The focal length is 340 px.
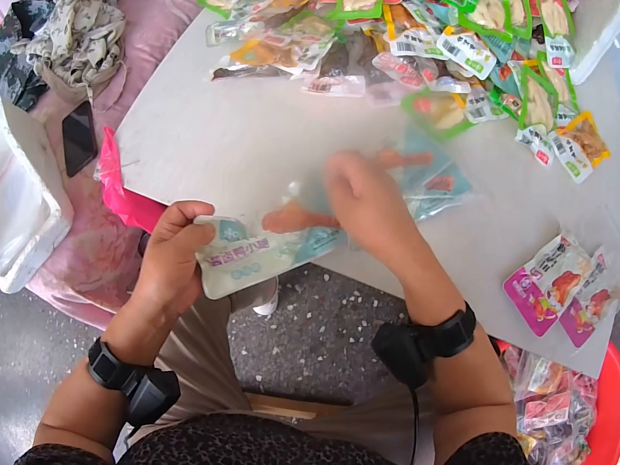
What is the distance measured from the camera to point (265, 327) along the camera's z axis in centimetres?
83.1

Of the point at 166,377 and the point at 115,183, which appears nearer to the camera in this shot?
the point at 166,377

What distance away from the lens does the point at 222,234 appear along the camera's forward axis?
0.31m

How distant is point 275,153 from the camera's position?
431mm

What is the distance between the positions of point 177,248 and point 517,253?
14.77 inches

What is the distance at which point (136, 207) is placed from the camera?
441 millimetres

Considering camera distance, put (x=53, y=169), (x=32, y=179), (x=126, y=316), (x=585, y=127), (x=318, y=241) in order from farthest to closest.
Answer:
(x=53, y=169) > (x=32, y=179) > (x=585, y=127) > (x=318, y=241) > (x=126, y=316)

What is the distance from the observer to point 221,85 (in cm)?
46.9

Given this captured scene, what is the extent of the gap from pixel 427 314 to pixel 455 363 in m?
0.06

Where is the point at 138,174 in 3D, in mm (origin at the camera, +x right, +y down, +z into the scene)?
(-242, -87, 443)

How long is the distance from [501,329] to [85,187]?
2.229 ft

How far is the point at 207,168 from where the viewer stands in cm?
43.2

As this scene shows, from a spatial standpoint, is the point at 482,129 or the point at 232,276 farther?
the point at 482,129

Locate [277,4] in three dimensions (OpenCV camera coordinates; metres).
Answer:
(-0.044, -0.372, 0.465)

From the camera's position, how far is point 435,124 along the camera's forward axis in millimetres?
401

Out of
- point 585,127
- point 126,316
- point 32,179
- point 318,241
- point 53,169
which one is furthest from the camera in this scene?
point 53,169

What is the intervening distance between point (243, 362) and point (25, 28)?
1122 millimetres

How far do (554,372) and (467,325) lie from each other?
561 mm

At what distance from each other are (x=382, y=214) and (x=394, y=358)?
0.435 ft

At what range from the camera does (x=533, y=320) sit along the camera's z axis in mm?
333

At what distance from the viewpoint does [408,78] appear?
0.42 metres

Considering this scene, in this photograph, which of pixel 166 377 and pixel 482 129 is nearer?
pixel 166 377

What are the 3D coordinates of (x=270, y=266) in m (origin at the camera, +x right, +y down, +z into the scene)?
(-0.037, 0.031, 0.318)
